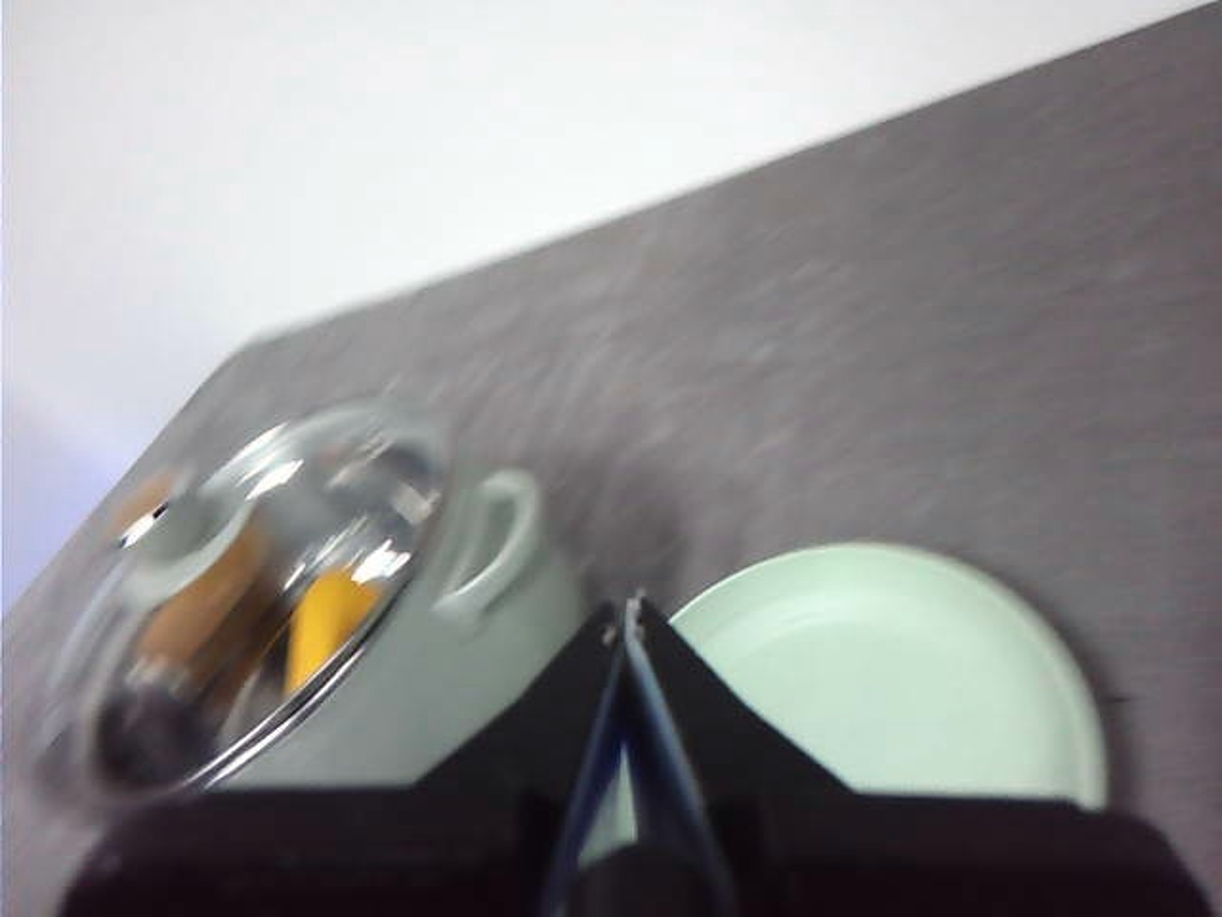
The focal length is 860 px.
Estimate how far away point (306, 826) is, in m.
0.054
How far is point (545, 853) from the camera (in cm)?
6.8
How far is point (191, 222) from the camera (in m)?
1.032
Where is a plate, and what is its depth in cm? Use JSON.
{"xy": [898, 663], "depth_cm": 36.2}
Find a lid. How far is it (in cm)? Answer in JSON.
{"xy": [256, 574], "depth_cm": 48.5}
